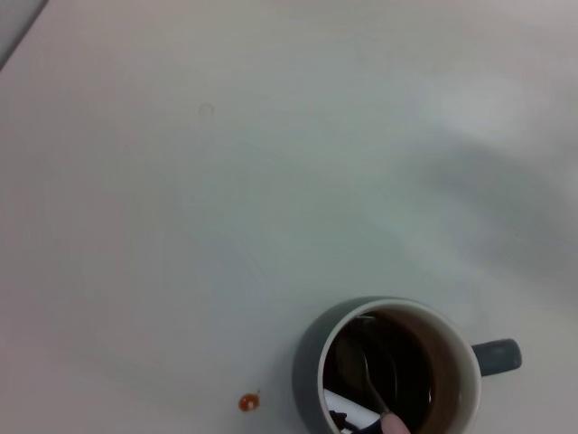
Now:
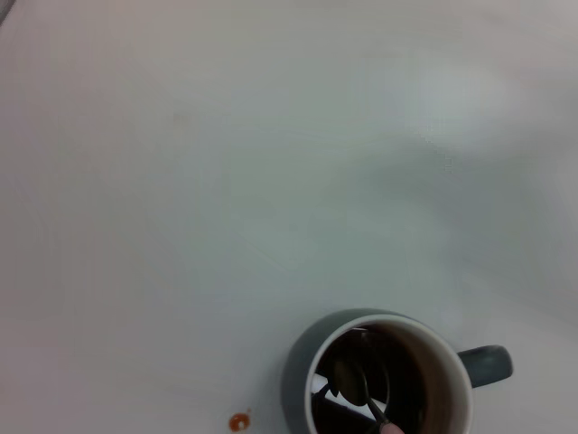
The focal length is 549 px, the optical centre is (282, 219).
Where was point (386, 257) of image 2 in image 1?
[400, 250]
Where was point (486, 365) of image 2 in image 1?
[495, 356]
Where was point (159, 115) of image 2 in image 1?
[187, 102]
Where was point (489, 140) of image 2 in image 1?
[507, 143]
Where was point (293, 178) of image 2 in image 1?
[312, 169]
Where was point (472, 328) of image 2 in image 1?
[482, 324]
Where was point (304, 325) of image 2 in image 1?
[317, 312]
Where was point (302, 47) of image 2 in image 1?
[327, 44]
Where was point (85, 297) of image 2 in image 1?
[107, 272]
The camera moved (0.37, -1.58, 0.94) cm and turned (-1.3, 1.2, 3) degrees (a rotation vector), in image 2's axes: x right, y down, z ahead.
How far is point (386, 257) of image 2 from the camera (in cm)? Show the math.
Match in image 1: (400, 250)
Lens distortion: small
With the camera's turn undone = (400, 250) rotated by (1.3, -1.2, -3) degrees = (389, 232)
Shift in y = 232 − 257 = -25 px
Pixels from centre = 232 − 219 = 13 px
Depth = (focal length × move down − pixels from centre × move ahead) ÷ shift = (549 × (-1.58) − 13 × 0.94) ÷ (-25) = (-867.42 − 12.22) ÷ (-25) = -879.64 ÷ (-25) = 35.2 cm
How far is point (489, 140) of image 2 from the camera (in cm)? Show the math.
Match in image 1: (507, 143)
Lens distortion: small
With the camera's turn undone = (507, 143) rotated by (1.3, -1.2, -3) degrees = (490, 120)
Shift in y = 120 − 140 = -20 px
Pixels from centre = 120 − 219 = -99 px
Depth = (focal length × move down − pixels from centre × move ahead) ÷ shift = (549 × (-1.58) − (-99) × 0.94) ÷ (-20) = (-867.42 − (-93.06)) ÷ (-20) = -774.36 ÷ (-20) = 38.7 cm
